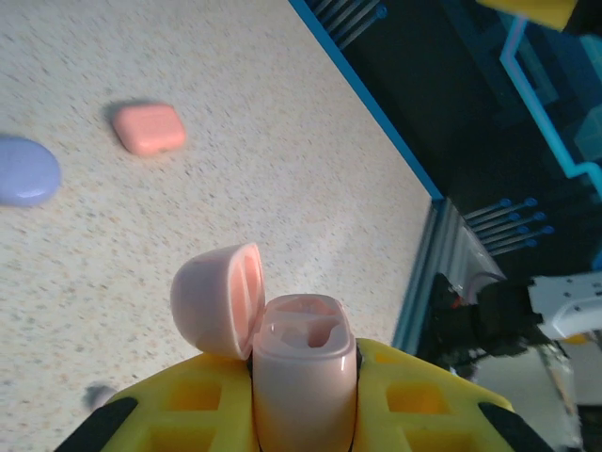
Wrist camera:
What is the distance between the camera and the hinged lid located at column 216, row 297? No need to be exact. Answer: Its depth is about 72 millimetres.
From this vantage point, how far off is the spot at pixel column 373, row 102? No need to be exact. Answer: The depth is 689 millimetres.
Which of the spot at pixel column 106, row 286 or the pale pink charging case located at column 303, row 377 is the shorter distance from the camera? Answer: The pale pink charging case located at column 303, row 377 is nearer the lens.
